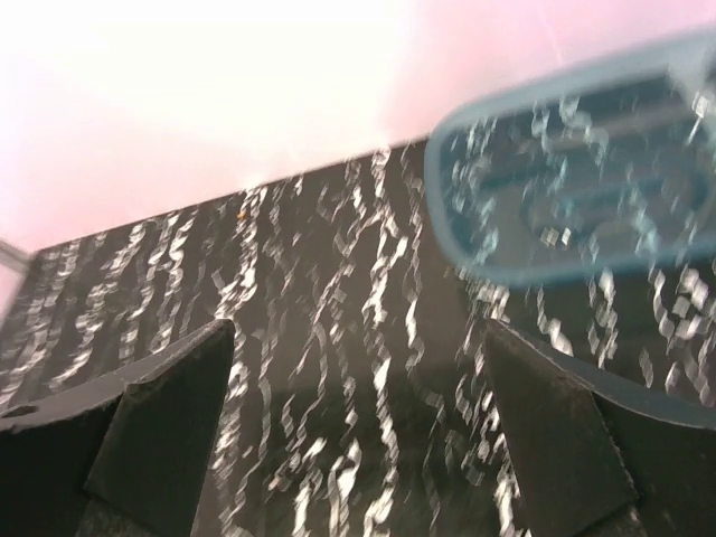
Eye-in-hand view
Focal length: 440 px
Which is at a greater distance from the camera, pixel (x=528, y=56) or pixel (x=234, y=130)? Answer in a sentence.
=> Between pixel (x=528, y=56) and pixel (x=234, y=130), the object deeper in the scene is pixel (x=234, y=130).
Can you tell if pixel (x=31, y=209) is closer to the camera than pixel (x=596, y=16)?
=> no
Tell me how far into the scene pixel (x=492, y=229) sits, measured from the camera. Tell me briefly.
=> The image puts pixel (x=492, y=229) at a depth of 508 millimetres.
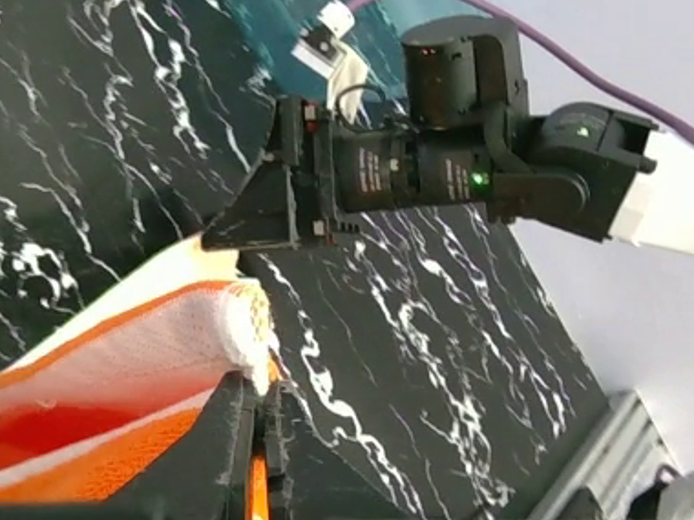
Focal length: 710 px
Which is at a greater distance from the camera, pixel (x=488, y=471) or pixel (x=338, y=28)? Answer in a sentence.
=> Between pixel (x=488, y=471) and pixel (x=338, y=28), the object deeper in the scene is pixel (x=488, y=471).
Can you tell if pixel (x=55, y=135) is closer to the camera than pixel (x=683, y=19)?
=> yes
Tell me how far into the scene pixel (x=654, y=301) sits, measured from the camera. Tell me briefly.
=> The image puts pixel (x=654, y=301) at a depth of 905 millimetres.
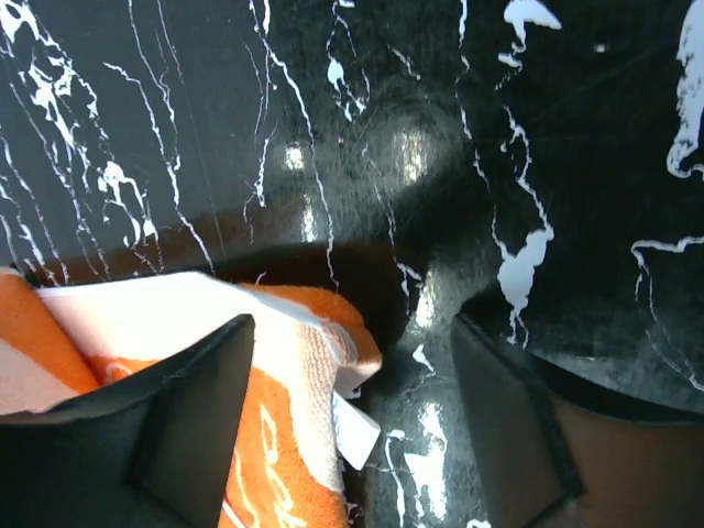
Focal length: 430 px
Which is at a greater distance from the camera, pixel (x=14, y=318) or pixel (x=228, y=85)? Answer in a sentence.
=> Between pixel (x=14, y=318) and pixel (x=228, y=85), the object deeper in the scene is pixel (x=14, y=318).
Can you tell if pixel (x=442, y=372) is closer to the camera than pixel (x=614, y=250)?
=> no
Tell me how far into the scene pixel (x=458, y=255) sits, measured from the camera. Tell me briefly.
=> The image puts pixel (x=458, y=255) at a depth of 141 millimetres.
